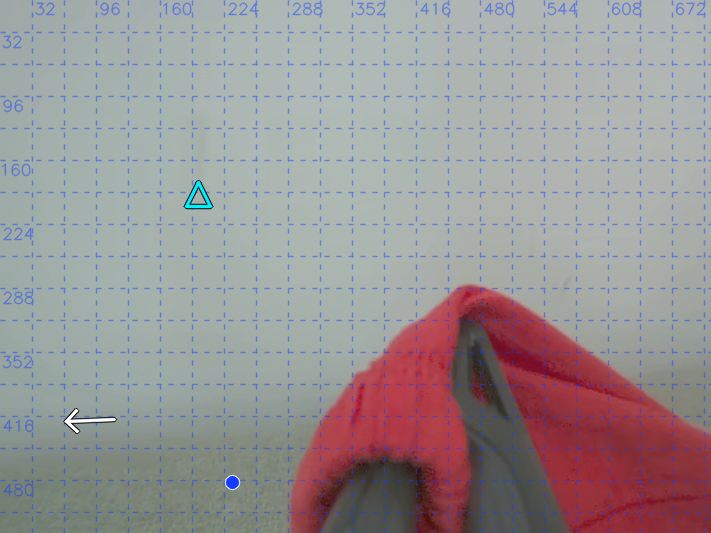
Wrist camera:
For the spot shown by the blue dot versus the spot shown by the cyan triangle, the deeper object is the spot shown by the cyan triangle.
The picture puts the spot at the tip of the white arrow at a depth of 479 millimetres.
